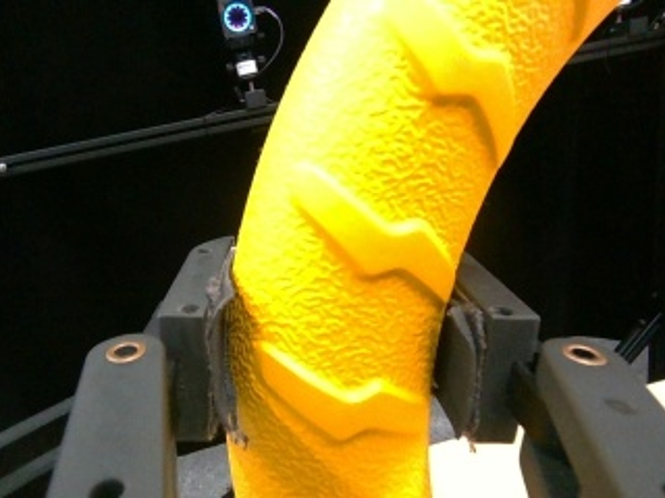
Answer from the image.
Given pixel (661, 432) and pixel (192, 156), return the one farther from the camera.
Pixel (192, 156).
Given pixel (32, 366) and pixel (620, 281), return the one farther from the camera.
Pixel (620, 281).
Given pixel (620, 295) and pixel (25, 374), return the one farther from the camera.
Pixel (620, 295).
